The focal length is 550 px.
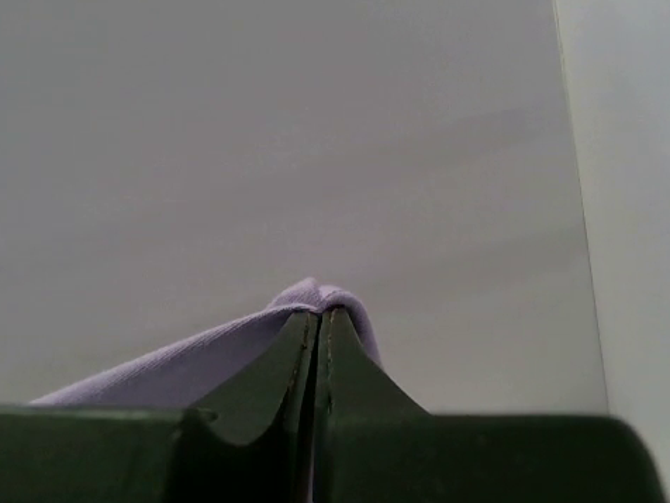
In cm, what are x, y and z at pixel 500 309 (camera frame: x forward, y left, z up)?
(82.3, -24.9, -8.7)

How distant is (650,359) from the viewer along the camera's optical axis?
2.152 feet

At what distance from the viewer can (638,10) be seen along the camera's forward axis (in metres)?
0.492

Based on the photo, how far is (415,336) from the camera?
2.764 feet

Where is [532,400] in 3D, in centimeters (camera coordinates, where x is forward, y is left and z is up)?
(88.3, -32.1, -24.2)

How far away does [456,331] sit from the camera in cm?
83.8

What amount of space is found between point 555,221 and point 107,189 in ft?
2.054

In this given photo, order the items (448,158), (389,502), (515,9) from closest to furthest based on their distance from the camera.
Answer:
(389,502)
(515,9)
(448,158)

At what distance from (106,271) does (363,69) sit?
0.467 m

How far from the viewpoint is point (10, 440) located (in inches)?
1.30

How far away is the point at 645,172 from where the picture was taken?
1.824 ft

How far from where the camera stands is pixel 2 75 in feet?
2.332

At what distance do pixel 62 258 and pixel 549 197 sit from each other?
2.298ft

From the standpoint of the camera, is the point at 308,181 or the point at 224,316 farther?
the point at 224,316

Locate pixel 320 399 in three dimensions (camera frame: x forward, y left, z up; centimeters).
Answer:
(8.6, 0.2, -2.3)

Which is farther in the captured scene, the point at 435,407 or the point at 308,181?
the point at 435,407

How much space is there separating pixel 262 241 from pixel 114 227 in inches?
8.28

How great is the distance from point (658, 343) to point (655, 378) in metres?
0.058

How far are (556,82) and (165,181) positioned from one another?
1.752 ft

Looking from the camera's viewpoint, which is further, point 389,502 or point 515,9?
point 515,9

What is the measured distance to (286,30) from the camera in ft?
2.241

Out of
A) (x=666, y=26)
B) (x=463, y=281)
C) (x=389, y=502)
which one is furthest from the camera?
(x=463, y=281)

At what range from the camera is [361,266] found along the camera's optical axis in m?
0.802
